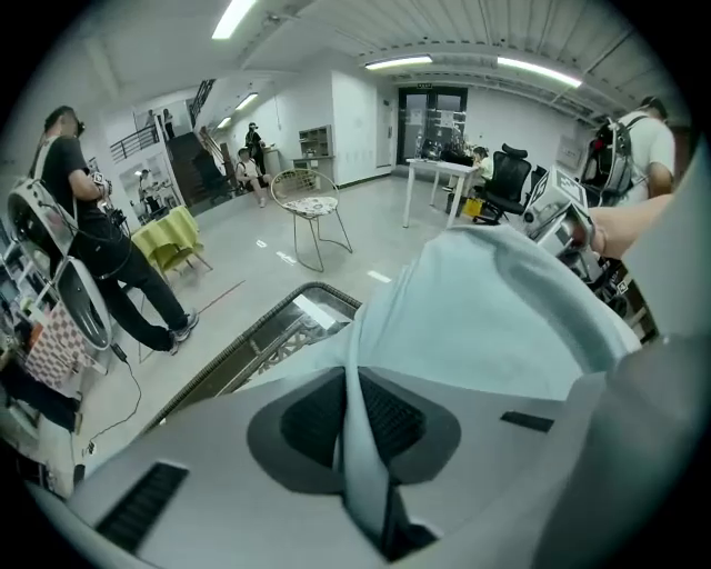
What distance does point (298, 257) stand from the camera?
1.559m

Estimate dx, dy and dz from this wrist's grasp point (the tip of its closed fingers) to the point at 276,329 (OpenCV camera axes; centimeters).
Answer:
(-14.1, 2.6, 16.5)

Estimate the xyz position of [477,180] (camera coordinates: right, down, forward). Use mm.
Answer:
(1956, -1631, 2006)

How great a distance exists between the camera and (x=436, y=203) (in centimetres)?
258.5

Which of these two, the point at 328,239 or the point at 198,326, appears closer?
the point at 198,326

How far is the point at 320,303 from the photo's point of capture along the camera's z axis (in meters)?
0.313

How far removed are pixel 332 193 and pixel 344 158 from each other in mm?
900

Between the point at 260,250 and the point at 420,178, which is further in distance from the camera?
the point at 420,178

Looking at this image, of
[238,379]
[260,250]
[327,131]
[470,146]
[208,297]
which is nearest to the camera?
[238,379]

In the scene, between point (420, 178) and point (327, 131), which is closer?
point (327, 131)

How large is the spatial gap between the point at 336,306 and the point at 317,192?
343.5 centimetres

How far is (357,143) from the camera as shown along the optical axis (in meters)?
3.014

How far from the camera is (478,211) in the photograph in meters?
2.142

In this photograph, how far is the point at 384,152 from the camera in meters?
3.836

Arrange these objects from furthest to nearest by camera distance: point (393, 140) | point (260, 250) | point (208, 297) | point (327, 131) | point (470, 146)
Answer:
point (393, 140) → point (327, 131) → point (470, 146) → point (260, 250) → point (208, 297)

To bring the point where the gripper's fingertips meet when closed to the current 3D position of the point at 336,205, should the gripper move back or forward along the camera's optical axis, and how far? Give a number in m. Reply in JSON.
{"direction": "forward", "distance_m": 1.100}

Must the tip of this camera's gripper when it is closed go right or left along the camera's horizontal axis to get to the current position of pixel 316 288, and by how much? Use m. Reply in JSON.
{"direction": "left", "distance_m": 0.081}

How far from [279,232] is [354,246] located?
3.358 feet

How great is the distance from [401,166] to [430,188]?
1738mm

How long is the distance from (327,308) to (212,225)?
349.4 centimetres

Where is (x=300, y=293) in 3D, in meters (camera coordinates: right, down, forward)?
(-0.103, 0.019, 0.328)

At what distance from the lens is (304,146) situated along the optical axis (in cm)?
296.5

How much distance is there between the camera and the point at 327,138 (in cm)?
259.2

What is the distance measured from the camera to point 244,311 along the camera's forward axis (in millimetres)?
1131

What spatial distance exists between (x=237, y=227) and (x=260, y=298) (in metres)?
1.777

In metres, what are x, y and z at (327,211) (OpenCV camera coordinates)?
(-0.178, -0.525, 1.139)

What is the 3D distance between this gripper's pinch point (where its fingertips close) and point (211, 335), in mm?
1390
